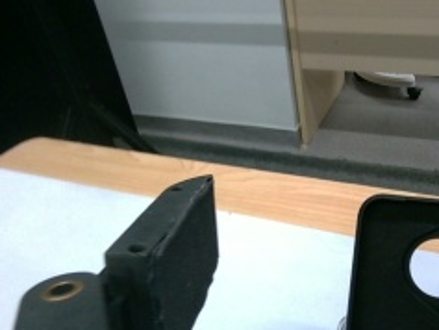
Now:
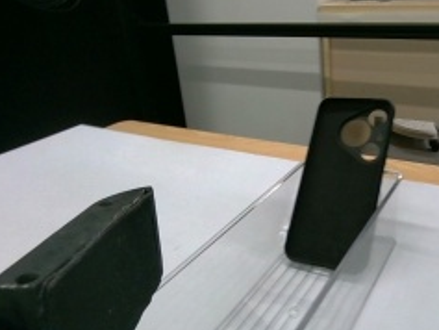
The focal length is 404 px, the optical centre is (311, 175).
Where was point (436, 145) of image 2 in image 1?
[414, 93]
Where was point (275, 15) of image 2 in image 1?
out of view
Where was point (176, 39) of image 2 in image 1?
out of view
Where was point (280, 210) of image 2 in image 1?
out of view
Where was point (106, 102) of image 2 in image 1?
[21, 80]
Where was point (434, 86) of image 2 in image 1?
[419, 33]
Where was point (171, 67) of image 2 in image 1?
[96, 30]
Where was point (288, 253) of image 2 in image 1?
out of view
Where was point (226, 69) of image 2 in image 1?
[167, 24]
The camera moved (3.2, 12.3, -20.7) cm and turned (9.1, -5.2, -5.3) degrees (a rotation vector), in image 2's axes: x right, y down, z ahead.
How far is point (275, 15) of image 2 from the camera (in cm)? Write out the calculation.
In image 1: out of view, so can't triangulate
Depth by eye ~ 158.4 cm
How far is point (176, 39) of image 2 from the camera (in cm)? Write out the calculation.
In image 1: out of view, so can't triangulate
Depth by eye ~ 187.5 cm
